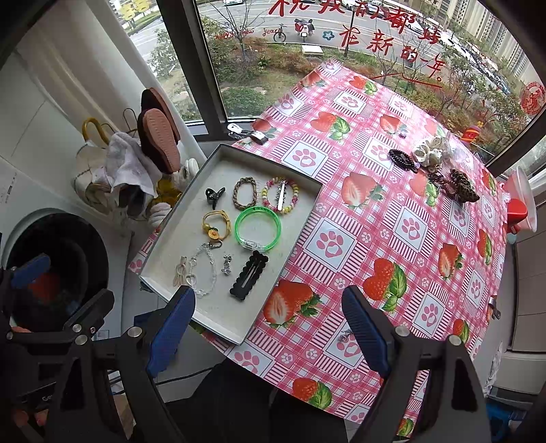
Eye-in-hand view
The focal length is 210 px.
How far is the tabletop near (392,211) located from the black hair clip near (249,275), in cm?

29.6 centimetres.

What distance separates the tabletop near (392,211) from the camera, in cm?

35.6 centimetres.

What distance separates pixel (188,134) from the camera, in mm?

735 millimetres.

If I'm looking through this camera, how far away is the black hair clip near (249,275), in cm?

33.3 centimetres.

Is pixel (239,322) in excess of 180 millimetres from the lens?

Yep.

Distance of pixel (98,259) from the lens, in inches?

23.8 inches.

